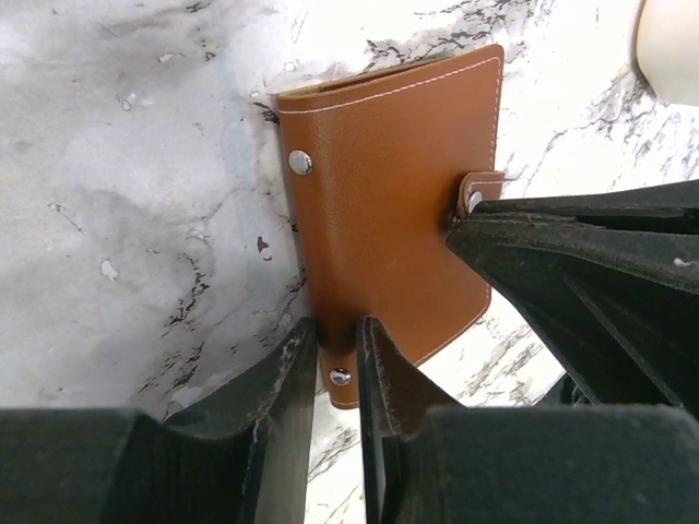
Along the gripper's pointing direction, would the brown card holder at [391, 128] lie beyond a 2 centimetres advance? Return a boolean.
true
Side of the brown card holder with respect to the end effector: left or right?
right
